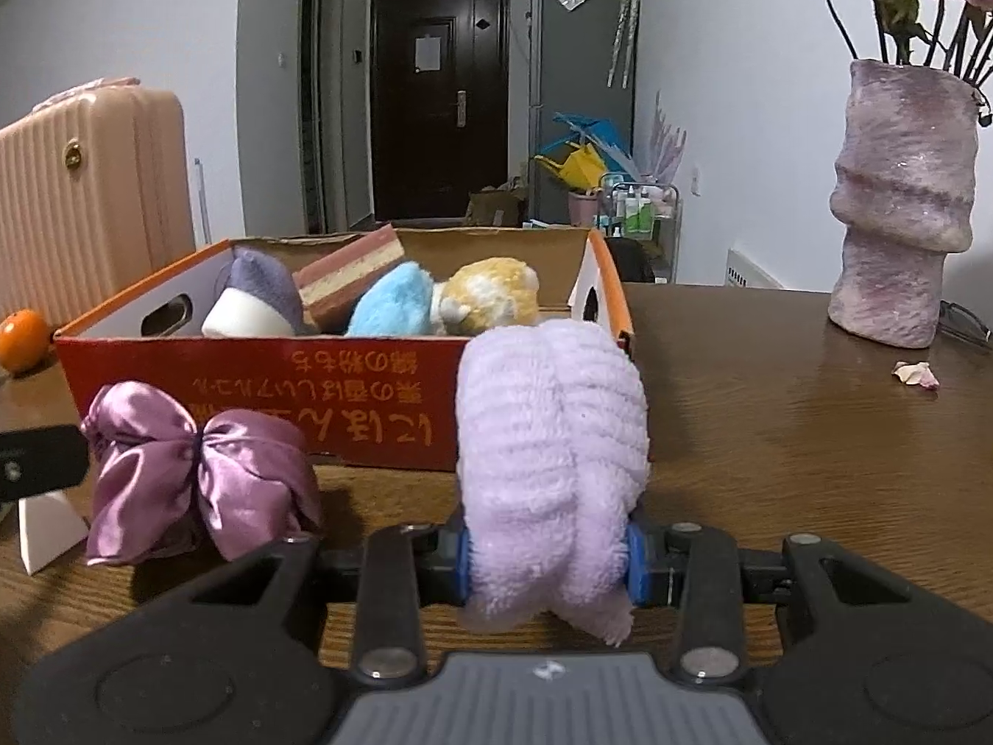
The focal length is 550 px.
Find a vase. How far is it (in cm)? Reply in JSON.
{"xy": [903, 210], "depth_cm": 35.4}
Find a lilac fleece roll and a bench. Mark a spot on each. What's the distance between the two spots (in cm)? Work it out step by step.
Lilac fleece roll: at (552, 446), depth ≈ 11.9 cm
Bench: at (808, 431), depth ≈ 29.4 cm
Offset across the image ≈ 15.0 cm
Depth offset = 29.4 - 11.9 = 17.5 cm
Total distance = sqrt(offset across the image^2 + depth offset^2) = sqrt(15.0^2 + 17.5^2) = 23.0 cm
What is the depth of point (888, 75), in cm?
32.4
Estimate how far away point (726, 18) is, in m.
1.26
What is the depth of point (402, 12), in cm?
373.5
